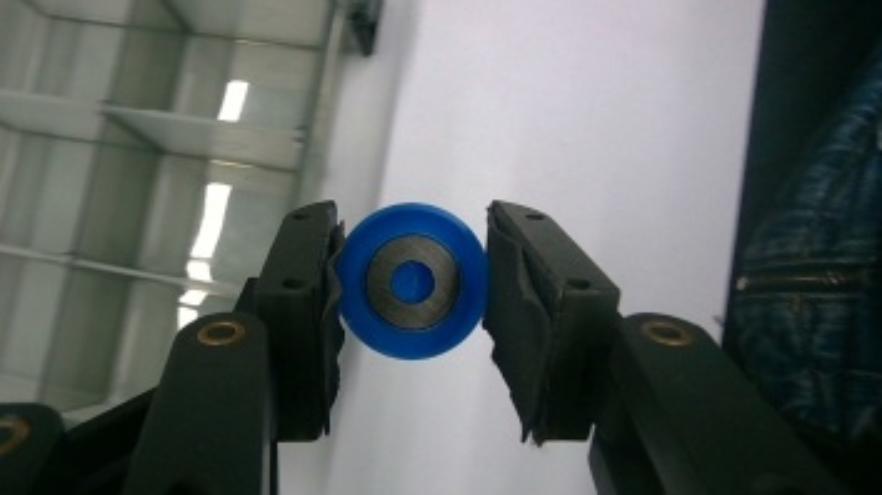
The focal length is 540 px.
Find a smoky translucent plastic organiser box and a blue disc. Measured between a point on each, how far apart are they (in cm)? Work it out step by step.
Smoky translucent plastic organiser box: at (113, 143), depth ≈ 17.6 cm
Blue disc: at (423, 288), depth ≈ 9.5 cm
Gap in the image plane ≈ 10.4 cm
Depth gap = 17.6 − 9.5 = 8.1 cm
Distance = √(gap in the image plane² + depth gap²) = √(10.4² + 8.1²) = 13.2 cm
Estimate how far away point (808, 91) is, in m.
0.254
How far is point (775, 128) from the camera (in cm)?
25.6
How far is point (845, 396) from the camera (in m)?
0.219
